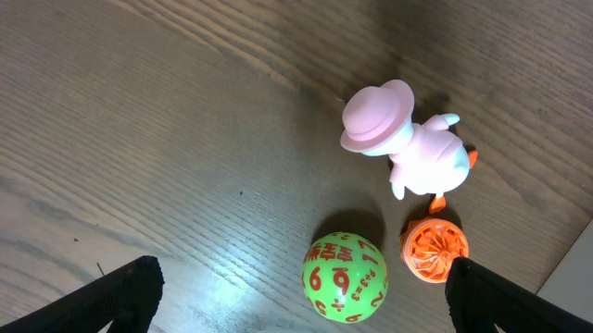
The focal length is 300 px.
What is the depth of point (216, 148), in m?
0.270
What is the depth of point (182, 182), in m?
0.271
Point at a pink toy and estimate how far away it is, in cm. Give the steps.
Pixel: (433, 161)
Endpoints: (353, 96), (461, 183)
Size in pixels = √((461 - 353)² + (183 - 96)²) = 139 px
True size ≈ 10.4 cm
Depth = focal length × true size / size in pixels = 300 × 10.4 / 139 = 22.4 cm
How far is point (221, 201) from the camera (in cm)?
27.0
